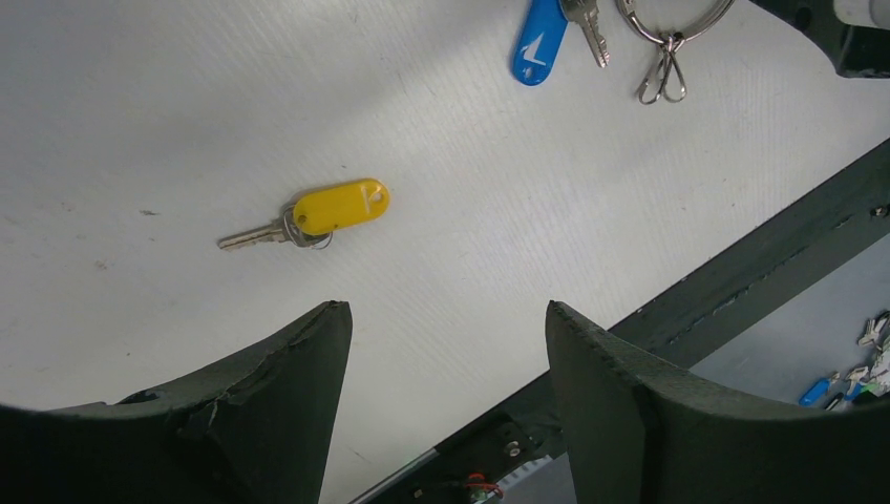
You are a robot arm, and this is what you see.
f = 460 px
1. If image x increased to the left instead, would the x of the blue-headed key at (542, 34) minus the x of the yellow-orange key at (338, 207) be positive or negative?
negative
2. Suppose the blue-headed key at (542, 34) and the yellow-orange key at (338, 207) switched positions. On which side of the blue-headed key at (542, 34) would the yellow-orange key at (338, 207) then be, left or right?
right
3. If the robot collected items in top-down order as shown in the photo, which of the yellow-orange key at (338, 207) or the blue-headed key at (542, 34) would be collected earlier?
the blue-headed key
